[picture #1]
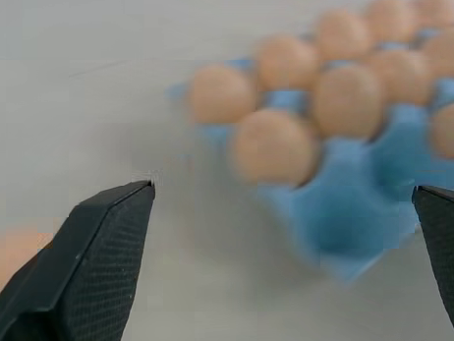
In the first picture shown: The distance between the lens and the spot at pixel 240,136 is 17.9 centimetres.
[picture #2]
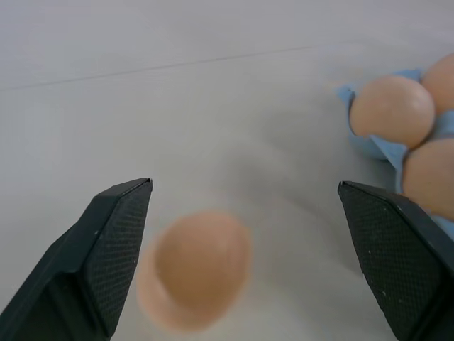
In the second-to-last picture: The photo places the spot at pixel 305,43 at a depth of 22.1 centimetres.
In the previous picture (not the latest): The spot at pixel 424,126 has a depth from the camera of 19.0 centimetres.
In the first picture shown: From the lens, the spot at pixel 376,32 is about 24.4 centimetres away.
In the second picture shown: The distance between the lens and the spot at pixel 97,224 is 6.4 centimetres.
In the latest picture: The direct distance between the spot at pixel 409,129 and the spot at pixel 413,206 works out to 8.7 centimetres.
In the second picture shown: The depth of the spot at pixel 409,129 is 13.9 centimetres.
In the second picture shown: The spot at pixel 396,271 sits 6.9 centimetres from the camera.
